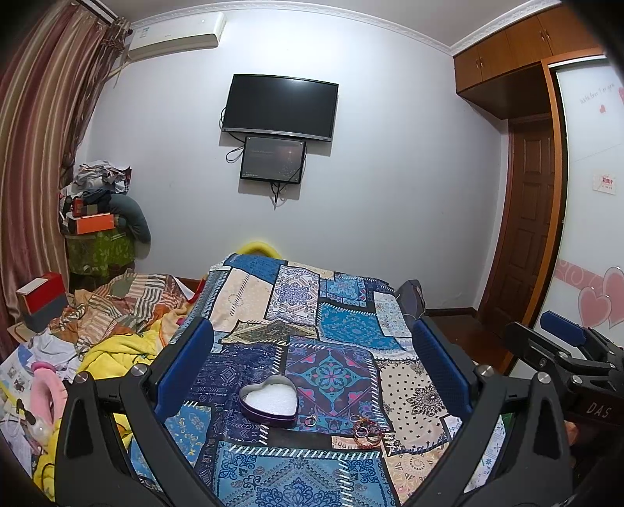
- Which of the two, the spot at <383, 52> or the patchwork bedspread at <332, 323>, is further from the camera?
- the spot at <383, 52>
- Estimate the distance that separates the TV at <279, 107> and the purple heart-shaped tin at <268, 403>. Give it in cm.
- approximately 157.8cm
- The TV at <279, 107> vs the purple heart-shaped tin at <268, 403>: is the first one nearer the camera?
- no
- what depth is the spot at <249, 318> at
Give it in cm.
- approximately 70.7cm
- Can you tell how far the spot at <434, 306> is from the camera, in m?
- approximately 1.969m
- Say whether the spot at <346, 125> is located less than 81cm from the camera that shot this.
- no
